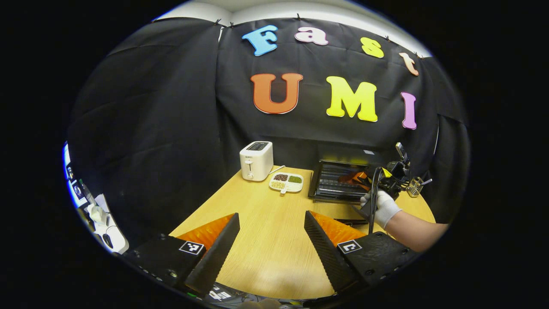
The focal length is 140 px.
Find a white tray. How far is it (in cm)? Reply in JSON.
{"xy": [292, 187], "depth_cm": 56.4}
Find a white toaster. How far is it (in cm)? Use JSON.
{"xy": [256, 153], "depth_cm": 56.1}
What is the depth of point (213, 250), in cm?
6.8
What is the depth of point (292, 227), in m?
0.372
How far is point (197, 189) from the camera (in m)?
0.728
